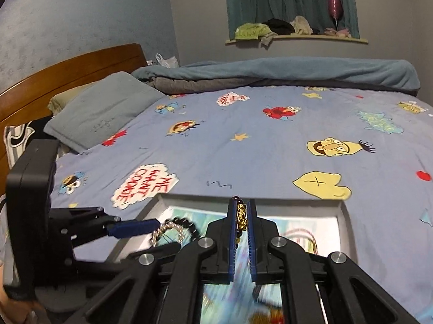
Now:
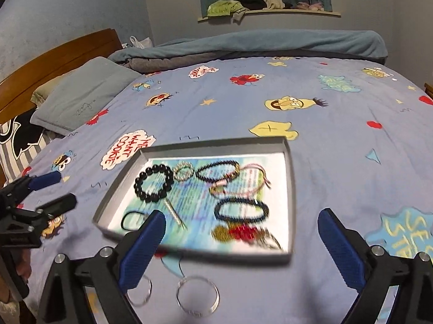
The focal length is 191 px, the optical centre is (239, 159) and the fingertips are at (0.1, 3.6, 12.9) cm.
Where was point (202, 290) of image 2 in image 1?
out of view
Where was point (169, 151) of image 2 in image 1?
[194, 203]
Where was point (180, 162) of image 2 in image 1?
[207, 218]
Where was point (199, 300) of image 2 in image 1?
out of view
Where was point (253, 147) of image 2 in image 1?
[302, 210]
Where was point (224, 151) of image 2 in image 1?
[266, 211]
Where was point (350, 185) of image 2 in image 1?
[407, 258]
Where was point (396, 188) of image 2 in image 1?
out of view
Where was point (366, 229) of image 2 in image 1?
[417, 307]
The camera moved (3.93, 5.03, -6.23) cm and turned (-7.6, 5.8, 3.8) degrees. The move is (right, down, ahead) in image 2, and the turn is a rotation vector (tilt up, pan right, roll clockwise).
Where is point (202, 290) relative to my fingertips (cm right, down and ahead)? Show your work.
Match in image 1: out of view, so can't triangulate
Estimated depth ≈ 16.7 cm
Right of the camera ≈ -4.0 cm
Down from the camera ≈ 14.2 cm
From the fingertips = (right, down, depth) - fingertips = (-4.0, 14.2, 16.7) - (0.1, 3.6, 12.9) = (-4.1, 10.6, 3.8) cm
Between the fingers? no
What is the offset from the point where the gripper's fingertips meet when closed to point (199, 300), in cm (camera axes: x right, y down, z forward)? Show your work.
Match in image 1: out of view, so can't triangulate
Estimated depth ≈ 15.8 cm
Right of the camera ≈ -4.3 cm
Down from the camera ≈ 15.0 cm
From the fingertips = (right, down, depth) - fingertips = (-4.3, 15.0, 15.8) - (0.1, 3.6, 12.9) = (-4.4, 11.4, 2.9) cm
Between the fingers? no
